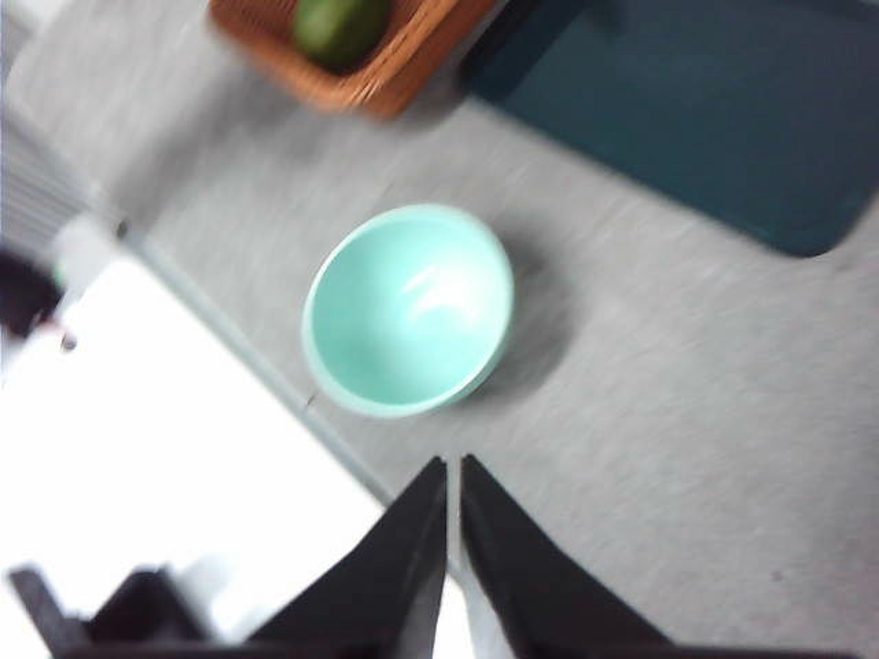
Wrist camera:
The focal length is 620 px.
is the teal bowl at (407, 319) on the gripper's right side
no
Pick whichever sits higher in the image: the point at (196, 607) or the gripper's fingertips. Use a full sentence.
The gripper's fingertips are higher in the image.
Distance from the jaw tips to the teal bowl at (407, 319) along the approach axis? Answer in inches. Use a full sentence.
The forward distance from the fingertips along the gripper's axis to the teal bowl at (407, 319) is 10.2 in.
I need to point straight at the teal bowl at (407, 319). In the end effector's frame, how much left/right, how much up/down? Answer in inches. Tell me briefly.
Move 1.1 in to the left and 2.5 in down.
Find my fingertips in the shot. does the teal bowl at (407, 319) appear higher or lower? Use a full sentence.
In the shot, the teal bowl at (407, 319) appears higher than the fingertips.
